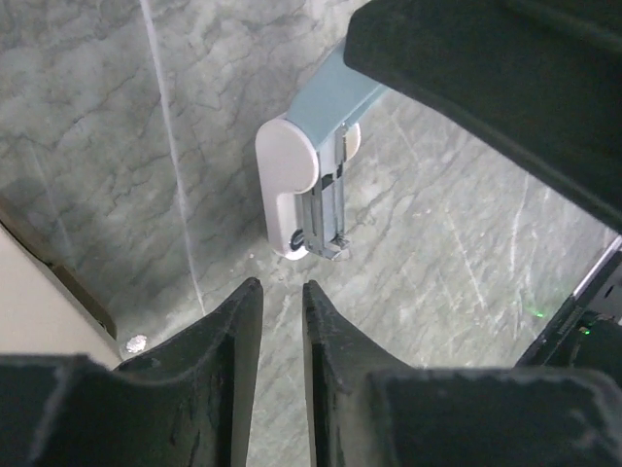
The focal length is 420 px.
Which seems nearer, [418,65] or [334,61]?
[418,65]

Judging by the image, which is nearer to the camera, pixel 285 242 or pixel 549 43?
pixel 549 43

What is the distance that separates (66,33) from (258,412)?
0.168 metres

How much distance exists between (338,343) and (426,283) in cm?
17.0

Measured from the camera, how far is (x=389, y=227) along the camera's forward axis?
0.715ft

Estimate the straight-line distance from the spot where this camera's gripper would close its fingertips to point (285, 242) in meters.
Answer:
0.020

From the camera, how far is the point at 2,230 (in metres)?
0.100

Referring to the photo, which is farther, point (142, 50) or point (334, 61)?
point (142, 50)

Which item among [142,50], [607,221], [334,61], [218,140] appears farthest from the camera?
[218,140]

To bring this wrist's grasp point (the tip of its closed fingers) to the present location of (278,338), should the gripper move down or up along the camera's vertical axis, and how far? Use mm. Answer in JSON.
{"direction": "down", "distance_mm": 30}

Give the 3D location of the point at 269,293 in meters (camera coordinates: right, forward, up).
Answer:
(-0.018, 0.184, -0.026)

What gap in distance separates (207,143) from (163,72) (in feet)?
0.092

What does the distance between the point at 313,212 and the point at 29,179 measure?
9.2cm

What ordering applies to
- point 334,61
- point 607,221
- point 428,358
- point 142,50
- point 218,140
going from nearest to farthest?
point 607,221 → point 334,61 → point 142,50 → point 218,140 → point 428,358

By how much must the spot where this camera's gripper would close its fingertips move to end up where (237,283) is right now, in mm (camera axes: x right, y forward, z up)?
(-20, 26, -3)

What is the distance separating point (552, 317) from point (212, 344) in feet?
1.140

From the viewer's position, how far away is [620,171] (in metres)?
0.072

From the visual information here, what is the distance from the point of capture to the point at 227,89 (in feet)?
0.507

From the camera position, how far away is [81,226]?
13.6 cm

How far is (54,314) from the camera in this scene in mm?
104

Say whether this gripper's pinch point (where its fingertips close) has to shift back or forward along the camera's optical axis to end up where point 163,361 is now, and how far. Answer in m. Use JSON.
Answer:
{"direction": "back", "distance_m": 0.075}

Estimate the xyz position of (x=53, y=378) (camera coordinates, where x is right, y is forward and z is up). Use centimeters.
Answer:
(-2.0, 3.2, -1.2)

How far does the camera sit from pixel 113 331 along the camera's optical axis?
0.478 ft

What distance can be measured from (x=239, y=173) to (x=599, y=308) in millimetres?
367

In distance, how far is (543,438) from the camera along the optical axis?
31mm

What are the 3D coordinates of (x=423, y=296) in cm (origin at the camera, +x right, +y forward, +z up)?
(6.5, 24.6, -3.6)

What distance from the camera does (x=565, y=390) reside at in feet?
0.109
